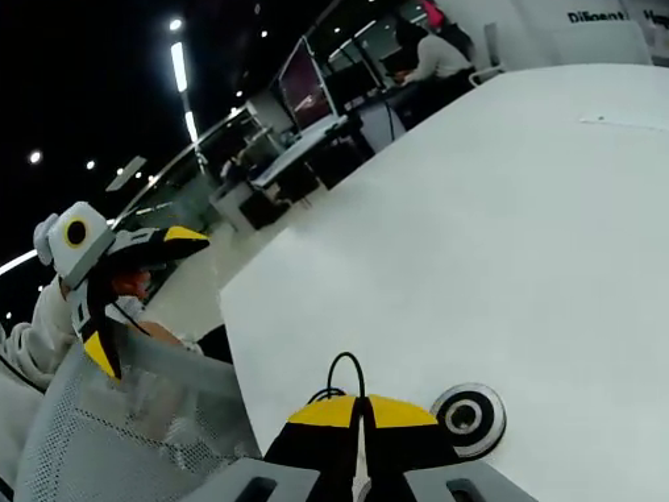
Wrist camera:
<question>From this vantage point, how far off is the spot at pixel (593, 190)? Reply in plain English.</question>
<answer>The z-distance from the camera to the spot at pixel (593, 190) is 0.174 meters.</answer>
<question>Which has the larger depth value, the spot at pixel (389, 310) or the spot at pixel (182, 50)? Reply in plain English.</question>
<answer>Measured from the camera, the farther of the spot at pixel (389, 310) and the spot at pixel (182, 50) is the spot at pixel (182, 50).</answer>
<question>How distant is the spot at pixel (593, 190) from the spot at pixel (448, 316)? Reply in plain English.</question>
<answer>The spot at pixel (593, 190) lies at a distance from the spot at pixel (448, 316) of about 0.195 meters.</answer>
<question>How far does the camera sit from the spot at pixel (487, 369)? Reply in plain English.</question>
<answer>From where the picture was taken, the spot at pixel (487, 369) is about 0.139 meters away.</answer>
